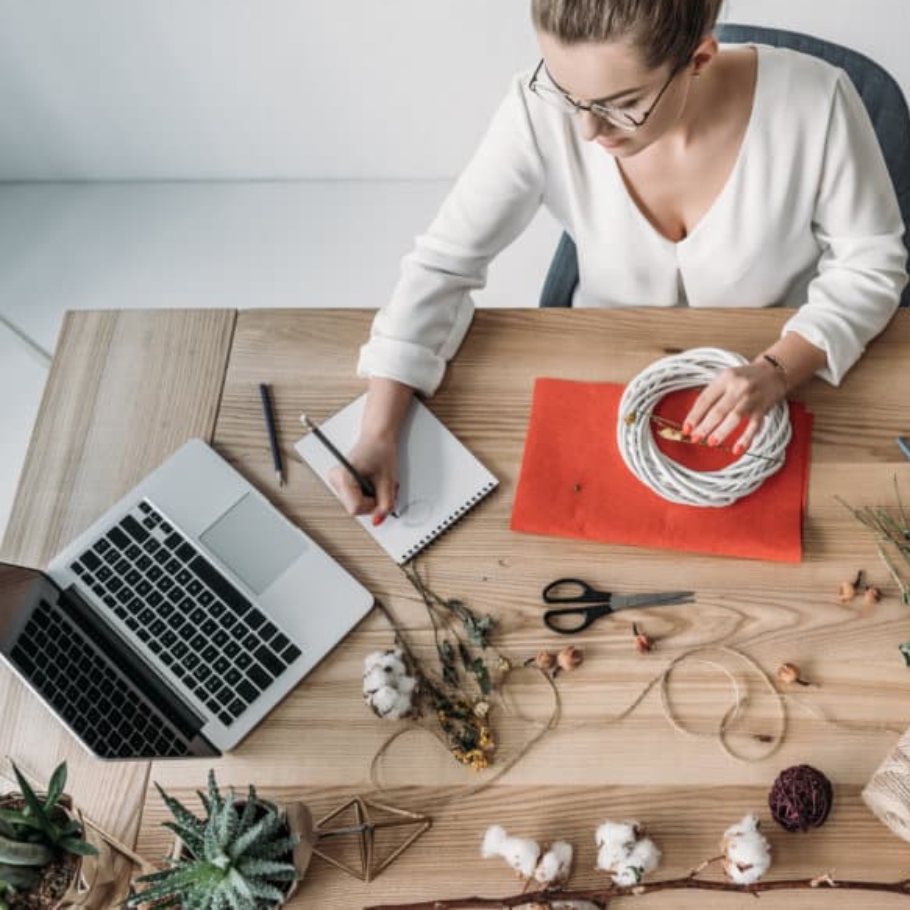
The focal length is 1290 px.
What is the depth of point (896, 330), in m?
1.422
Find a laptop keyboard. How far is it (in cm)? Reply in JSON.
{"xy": [186, 612], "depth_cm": 127.5}
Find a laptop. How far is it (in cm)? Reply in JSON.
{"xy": [164, 614], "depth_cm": 127.2}
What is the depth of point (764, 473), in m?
1.307
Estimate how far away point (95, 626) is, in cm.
126.2
